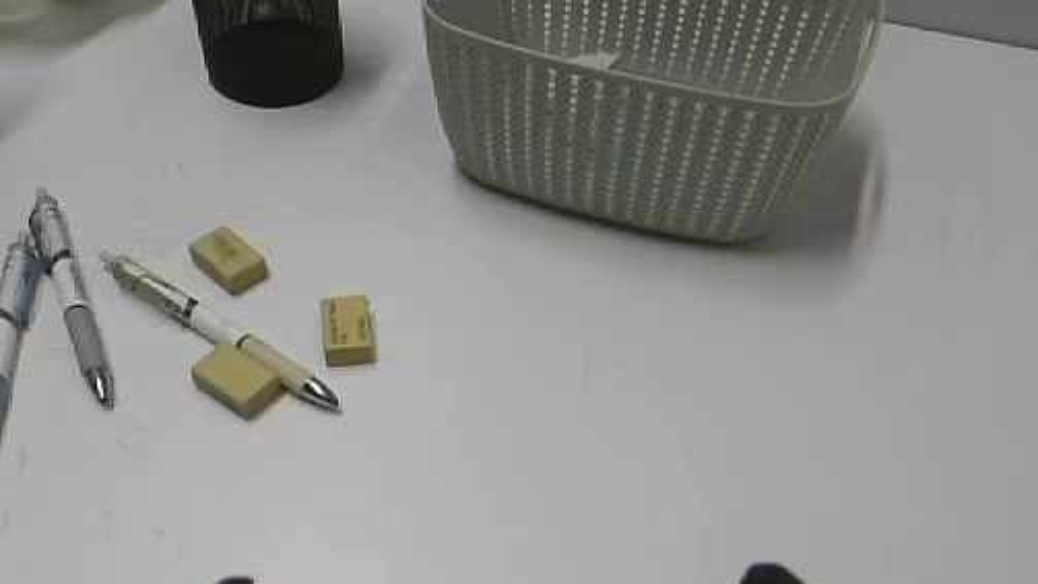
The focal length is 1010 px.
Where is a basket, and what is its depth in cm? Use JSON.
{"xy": [665, 106], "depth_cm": 44.0}
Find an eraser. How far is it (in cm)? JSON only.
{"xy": [219, 250], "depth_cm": 47.5}
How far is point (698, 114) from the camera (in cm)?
44.0
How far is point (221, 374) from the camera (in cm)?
42.9
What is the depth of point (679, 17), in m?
0.559
